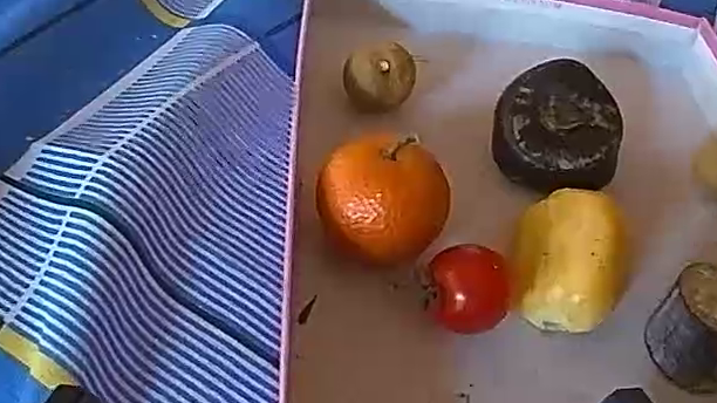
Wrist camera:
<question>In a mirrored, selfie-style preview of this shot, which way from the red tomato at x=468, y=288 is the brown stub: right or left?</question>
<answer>left</answer>
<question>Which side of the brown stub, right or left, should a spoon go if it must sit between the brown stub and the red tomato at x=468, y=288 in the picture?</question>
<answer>left</answer>
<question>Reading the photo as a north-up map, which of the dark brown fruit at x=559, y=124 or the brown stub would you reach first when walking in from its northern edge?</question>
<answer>the dark brown fruit</answer>
